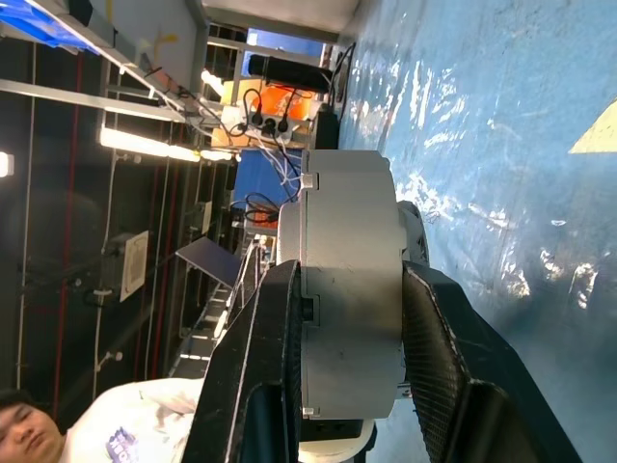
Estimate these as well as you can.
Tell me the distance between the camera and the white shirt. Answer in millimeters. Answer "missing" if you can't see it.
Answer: Approx. 979 millimetres.
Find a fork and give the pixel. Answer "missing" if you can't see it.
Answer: missing
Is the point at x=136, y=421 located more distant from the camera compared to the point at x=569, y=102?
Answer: Yes.
